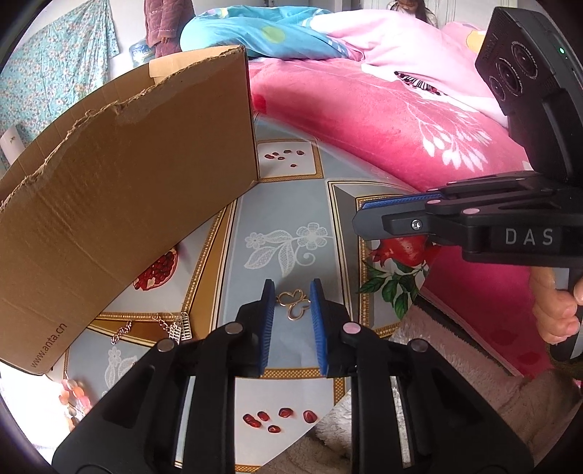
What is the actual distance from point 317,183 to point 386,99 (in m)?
0.172

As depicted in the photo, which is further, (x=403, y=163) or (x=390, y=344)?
(x=403, y=163)

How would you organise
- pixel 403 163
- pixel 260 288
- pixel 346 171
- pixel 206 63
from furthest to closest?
pixel 403 163 > pixel 346 171 > pixel 260 288 > pixel 206 63

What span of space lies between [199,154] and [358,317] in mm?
137

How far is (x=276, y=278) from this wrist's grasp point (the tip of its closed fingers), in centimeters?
1.3

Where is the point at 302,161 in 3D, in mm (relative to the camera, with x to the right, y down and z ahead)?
(9, -66, 202)

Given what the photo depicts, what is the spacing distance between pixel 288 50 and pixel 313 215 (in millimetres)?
435

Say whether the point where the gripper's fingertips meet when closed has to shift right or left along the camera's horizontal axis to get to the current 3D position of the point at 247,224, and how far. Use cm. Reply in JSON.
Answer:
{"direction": "left", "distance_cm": 3.3}

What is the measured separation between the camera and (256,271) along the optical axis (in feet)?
0.456

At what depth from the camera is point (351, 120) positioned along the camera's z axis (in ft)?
0.778

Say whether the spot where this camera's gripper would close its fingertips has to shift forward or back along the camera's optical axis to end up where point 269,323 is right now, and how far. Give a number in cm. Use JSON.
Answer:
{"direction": "back", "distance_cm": 3.9}

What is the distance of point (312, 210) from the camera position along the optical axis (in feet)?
0.550

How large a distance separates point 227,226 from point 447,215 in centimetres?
14.1

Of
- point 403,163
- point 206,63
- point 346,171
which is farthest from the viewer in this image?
point 403,163

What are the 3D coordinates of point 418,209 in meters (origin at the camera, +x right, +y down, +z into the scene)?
(0.062, -0.011, 0.097)

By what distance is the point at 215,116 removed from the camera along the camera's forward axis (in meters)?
0.116

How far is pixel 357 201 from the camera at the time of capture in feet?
0.561

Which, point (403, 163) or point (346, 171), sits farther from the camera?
point (403, 163)

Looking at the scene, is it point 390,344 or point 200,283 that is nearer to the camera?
point 390,344

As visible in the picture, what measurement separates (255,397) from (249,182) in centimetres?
15.4

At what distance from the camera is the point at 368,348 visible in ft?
0.218

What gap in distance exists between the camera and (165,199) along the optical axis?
0.399 feet

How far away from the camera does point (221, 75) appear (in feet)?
0.328

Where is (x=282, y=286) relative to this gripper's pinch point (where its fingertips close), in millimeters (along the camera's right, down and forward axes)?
(-6, -2, 2)

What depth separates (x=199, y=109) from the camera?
0.343 feet

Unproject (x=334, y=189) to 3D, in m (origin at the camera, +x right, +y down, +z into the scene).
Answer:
(0.034, -0.035, 0.179)

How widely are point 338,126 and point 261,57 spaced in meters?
0.354
